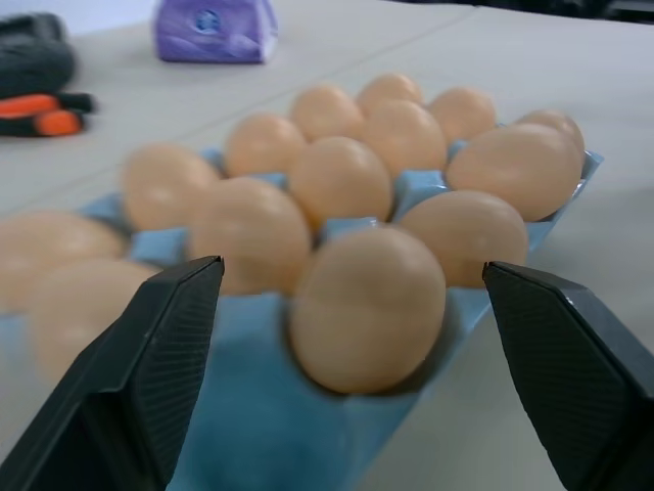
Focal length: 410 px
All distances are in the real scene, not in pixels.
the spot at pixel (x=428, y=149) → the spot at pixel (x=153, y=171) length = 0.118 metres
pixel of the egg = (x=367, y=307)
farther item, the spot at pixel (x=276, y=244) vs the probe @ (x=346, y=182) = not in the image
